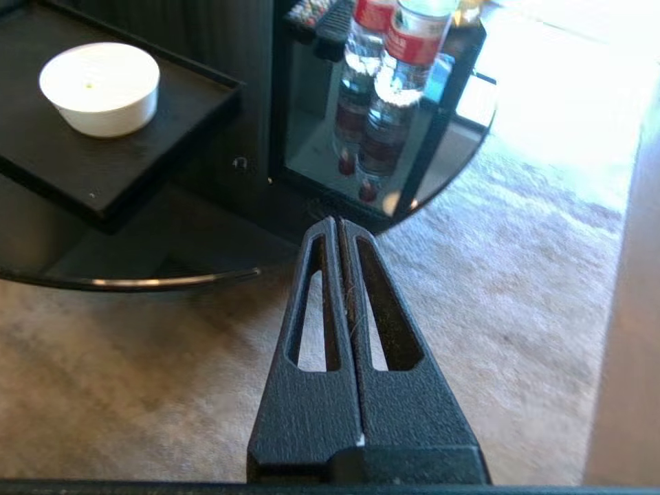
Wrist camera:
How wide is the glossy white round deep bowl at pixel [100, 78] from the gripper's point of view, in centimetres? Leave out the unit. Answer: 12
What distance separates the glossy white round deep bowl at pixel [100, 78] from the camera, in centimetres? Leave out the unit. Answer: 50
